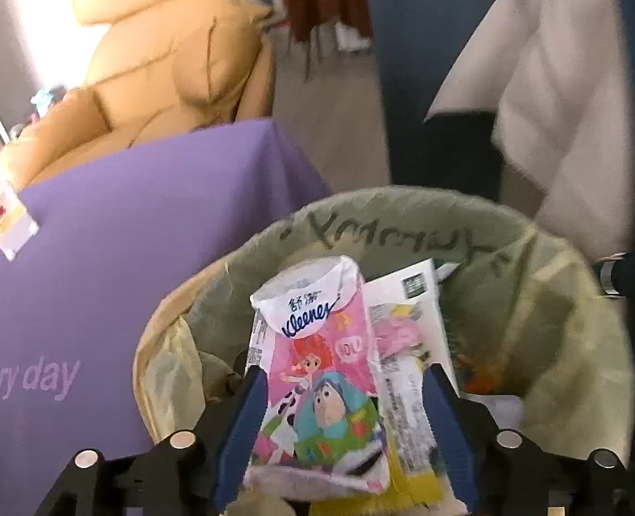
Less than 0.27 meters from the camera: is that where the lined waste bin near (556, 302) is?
yes

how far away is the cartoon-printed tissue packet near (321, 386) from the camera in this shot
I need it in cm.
About 13.6 centimeters.

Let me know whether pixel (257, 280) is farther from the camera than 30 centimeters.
no

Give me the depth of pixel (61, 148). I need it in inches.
It's roughly 26.0 inches from the lens.

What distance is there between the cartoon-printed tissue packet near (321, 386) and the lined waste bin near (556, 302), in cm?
Best guess: 12.5 centimeters.

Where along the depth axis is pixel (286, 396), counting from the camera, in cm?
13.9 centimeters from the camera.

